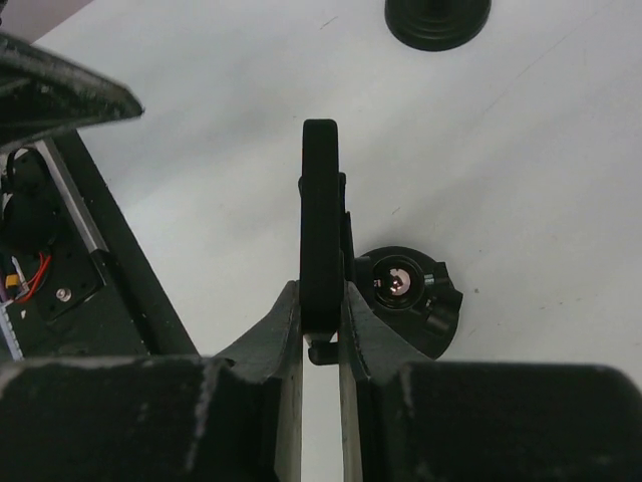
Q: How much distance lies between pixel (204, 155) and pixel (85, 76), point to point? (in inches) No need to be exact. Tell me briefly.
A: My estimate is 11 inches.
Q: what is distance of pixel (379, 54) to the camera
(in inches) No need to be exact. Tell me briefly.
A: Pixel (379, 54) sits about 17 inches away.
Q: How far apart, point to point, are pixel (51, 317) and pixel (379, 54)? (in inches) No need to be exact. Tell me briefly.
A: Around 18 inches, point to point.
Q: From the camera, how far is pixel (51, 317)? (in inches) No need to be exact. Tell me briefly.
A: Pixel (51, 317) sits about 16 inches away.
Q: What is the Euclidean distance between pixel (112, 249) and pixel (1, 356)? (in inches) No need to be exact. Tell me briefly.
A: 6 inches or so.
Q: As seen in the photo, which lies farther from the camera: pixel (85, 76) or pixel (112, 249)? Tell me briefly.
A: pixel (112, 249)
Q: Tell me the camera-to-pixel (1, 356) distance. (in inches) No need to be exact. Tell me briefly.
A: I'd estimate 16 inches.
